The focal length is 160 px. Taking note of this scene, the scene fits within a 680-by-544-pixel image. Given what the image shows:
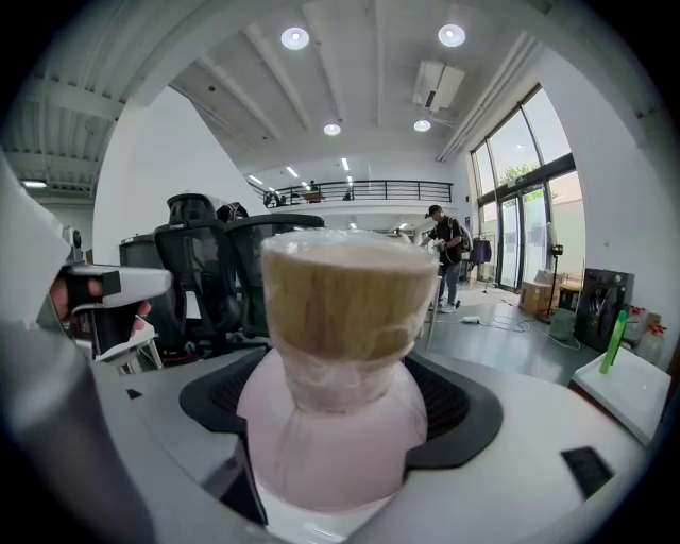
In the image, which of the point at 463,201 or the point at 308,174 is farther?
the point at 308,174

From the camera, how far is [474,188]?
363.8 cm

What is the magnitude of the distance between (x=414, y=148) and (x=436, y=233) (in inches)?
170.84

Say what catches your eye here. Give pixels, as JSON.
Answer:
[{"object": "bottle", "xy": [334, 361]}]

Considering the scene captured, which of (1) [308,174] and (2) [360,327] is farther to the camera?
(1) [308,174]

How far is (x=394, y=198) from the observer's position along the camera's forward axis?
4.956 m

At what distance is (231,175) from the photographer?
2489 mm

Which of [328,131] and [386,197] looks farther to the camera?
[386,197]

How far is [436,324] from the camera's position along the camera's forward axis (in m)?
1.677

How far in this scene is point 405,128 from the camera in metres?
3.996

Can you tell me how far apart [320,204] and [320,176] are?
3.654ft

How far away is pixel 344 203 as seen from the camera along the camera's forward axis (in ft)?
16.995

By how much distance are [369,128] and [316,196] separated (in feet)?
9.745

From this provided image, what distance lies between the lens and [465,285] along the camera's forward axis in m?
3.555

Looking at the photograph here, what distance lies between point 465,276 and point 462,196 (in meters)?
2.545

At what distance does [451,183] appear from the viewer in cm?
444.5

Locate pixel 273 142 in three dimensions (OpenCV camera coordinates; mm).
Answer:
(-2249, -4510, 4494)

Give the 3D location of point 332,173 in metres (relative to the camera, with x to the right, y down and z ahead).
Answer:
(-0.218, -3.521, 5.224)
